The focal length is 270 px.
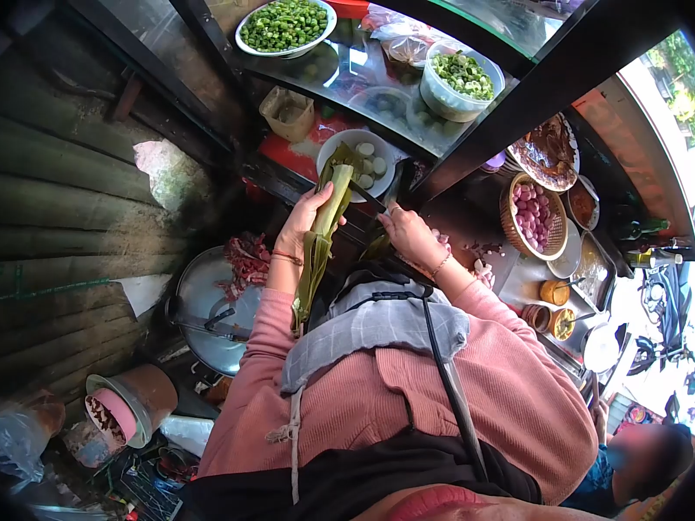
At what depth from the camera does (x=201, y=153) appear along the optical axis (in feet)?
1.566

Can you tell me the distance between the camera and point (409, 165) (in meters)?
0.556

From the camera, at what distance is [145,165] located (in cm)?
35.7

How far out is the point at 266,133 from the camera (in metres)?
0.562

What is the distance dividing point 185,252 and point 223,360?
0.330 m

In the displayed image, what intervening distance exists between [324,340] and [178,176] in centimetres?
47.6

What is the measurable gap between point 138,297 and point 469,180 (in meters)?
0.807

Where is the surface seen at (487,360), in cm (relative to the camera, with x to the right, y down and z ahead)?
(13.3, 9.5, 21.4)

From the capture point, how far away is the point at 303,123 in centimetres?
49.8

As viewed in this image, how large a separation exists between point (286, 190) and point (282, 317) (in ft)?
0.963

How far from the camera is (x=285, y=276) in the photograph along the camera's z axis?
0.412 m

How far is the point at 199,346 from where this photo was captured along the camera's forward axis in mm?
618

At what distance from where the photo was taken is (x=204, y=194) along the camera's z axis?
2.004ft

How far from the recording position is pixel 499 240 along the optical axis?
528 millimetres

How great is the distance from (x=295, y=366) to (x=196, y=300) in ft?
1.643

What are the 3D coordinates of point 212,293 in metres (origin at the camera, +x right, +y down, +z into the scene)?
(-0.337, 0.084, 0.606)

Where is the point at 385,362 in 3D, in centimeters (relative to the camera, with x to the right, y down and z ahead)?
(3.3, 8.7, 21.5)

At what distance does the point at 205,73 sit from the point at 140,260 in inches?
17.02
